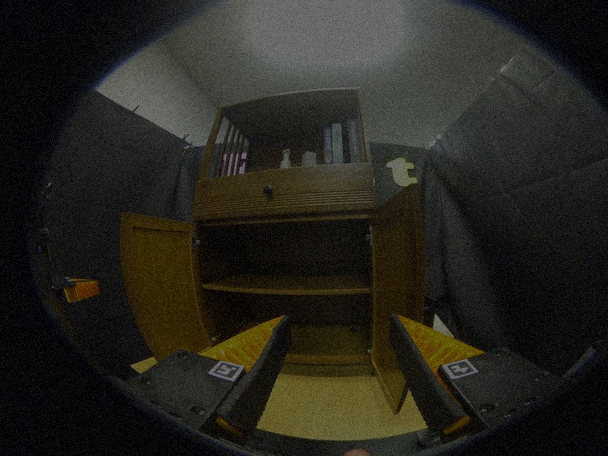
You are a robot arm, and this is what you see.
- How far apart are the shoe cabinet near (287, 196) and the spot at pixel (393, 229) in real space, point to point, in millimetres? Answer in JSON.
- {"result_mm": 326}
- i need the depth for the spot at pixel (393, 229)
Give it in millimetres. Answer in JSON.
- {"result_mm": 309}
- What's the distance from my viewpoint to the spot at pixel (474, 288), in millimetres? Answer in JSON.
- {"result_mm": 697}
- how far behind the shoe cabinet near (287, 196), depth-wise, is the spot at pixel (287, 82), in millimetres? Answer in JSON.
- {"result_mm": 1130}
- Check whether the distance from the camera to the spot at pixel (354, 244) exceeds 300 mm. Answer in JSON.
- {"result": true}
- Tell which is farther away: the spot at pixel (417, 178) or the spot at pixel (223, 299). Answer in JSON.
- {"result": "spot at pixel (417, 178)"}
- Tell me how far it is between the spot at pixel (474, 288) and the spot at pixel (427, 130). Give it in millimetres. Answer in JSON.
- {"result_mm": 1536}
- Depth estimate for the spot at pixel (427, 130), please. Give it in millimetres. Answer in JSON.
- {"result_mm": 1368}
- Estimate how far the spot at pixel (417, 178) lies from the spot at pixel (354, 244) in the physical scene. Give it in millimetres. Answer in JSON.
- {"result_mm": 875}
